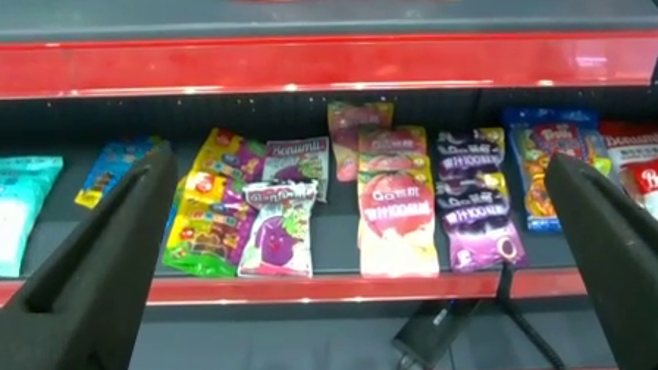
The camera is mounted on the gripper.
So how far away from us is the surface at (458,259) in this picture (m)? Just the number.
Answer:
0.681
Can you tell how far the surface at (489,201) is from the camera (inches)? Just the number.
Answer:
28.7
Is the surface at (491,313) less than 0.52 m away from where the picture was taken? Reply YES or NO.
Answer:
NO.
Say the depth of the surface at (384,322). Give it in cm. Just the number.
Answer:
102.0
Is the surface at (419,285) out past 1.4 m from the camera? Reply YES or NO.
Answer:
NO.
